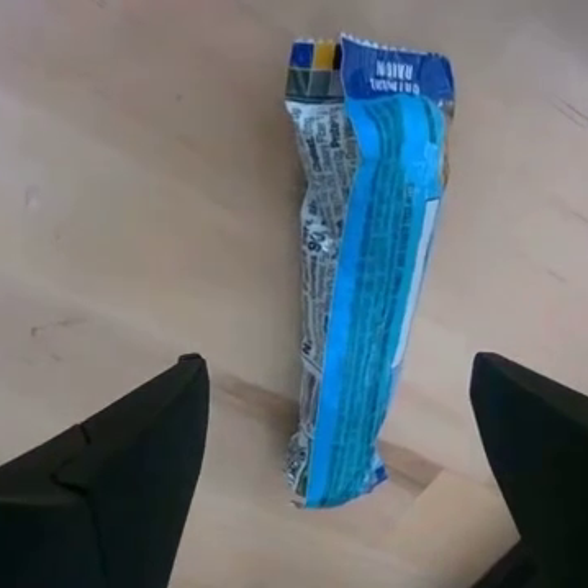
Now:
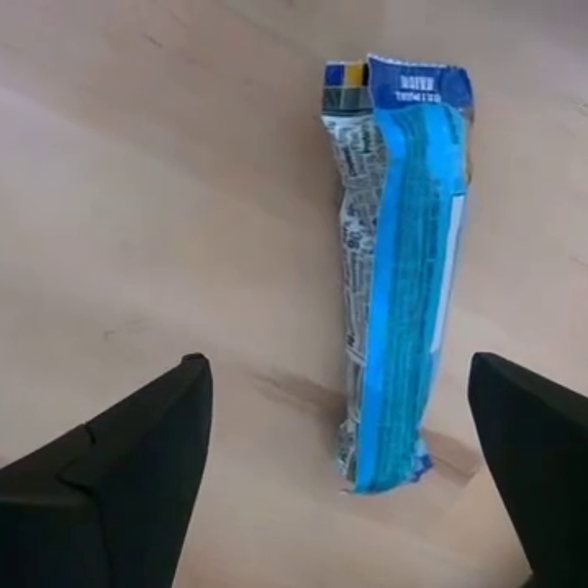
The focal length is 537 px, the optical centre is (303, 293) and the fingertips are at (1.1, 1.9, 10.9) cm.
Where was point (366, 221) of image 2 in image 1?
[329, 222]
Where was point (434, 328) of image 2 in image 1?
[397, 343]
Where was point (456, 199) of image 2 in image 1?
[430, 203]
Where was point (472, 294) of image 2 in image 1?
[437, 306]
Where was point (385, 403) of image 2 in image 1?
[340, 420]
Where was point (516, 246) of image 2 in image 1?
[488, 254]
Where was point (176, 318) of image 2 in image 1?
[113, 319]
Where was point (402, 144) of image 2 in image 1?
[374, 140]
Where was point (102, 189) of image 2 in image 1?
[31, 172]
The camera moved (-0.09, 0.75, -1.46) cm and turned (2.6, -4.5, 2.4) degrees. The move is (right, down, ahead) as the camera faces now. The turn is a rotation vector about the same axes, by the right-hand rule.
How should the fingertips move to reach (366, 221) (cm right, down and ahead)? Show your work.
In image 1: (329, 222)
Lens distortion: small
Without the rotation = (329, 222) rotated by (-2.6, 4.5, -2.4) degrees = (369, 244)
Disparity in y = 244 - 221 = 23 px
Pixels from centre = 244 - 293 = -49 px
Depth = (focal length × move down - pixels from centre × move ahead) / disparity = (537 × 0.75 - (-49) × (-1.46)) / 23 = (402.75 - 71.54) / 23 = 331.21 / 23 = 14.4 cm
Right of the camera = (x - centre x) × depth / focal length = (366 - 303) × 14.4 / 537 = 1.7 cm
Down from the camera = (y - centre y) × depth / focal length = (221 - 293) × 14.4 / 537 = -1.9 cm
Offset = (right, down, depth) - fingertips = (1.7, -1.9, 14.4) - (1.1, 1.9, 10.9) = (0.6, -3.8, 3.5) cm
Would closing now pinch that exact spot? no
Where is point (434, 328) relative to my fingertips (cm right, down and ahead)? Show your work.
In image 1: (397, 343)
Lens distortion: small
Without the rotation = (397, 343) rotated by (-2.6, 4.5, -2.4) degrees = (444, 364)
Disparity in y = 364 - 328 = 36 px
Pixels from centre = 364 - 293 = 71 px
Depth = (focal length × move down - pixels from centre × move ahead) / disparity = (537 × 0.75 - 71 × (-1.46)) / 36 = (402.75 - (-103.66)) / 36 = 506.41 / 36 = 14.1 cm
Right of the camera = (x - centre x) × depth / focal length = (434 - 303) × 14.1 / 537 = 3.4 cm
Down from the camera = (y - centre y) × depth / focal length = (328 - 293) × 14.1 / 537 = 0.9 cm
Offset = (right, down, depth) - fingertips = (3.4, 0.9, 14.1) - (1.1, 1.9, 10.9) = (2.3, -1.0, 3.2) cm
Would closing now pinch that exact spot? no
